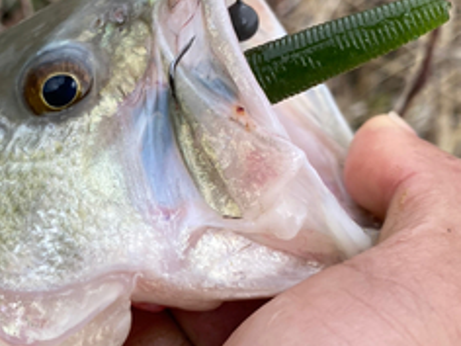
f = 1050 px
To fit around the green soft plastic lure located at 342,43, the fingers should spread 1.0 cm.
